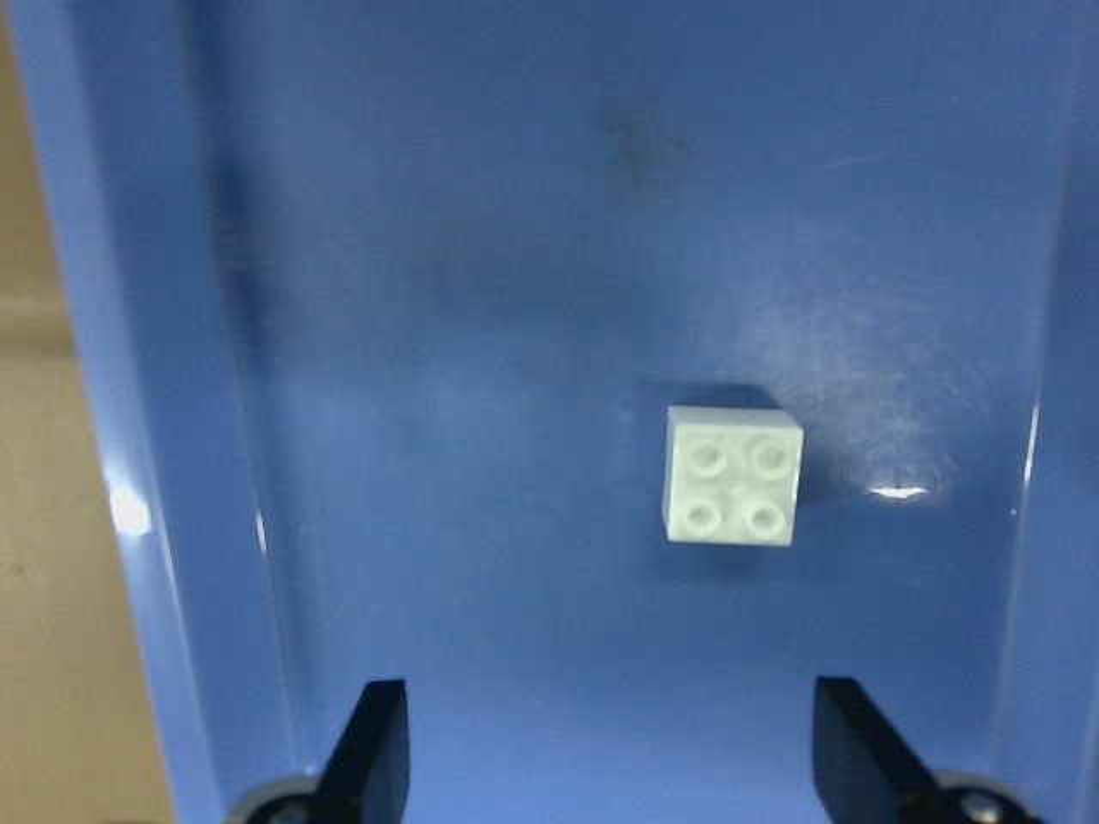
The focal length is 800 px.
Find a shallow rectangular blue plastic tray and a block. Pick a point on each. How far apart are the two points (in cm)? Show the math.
Shallow rectangular blue plastic tray: at (406, 261), depth ≈ 21.7 cm
Block: at (734, 459), depth ≈ 20.7 cm
Difference across the image ≈ 10.2 cm
Depth difference = 21.7 - 20.7 = 1.0 cm
Total distance = √(difference across the image² + depth difference²) = √(10.2² + 1.0²) = 10.2 cm
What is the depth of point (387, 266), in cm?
21.8
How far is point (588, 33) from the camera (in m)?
0.20
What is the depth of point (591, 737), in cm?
25.6
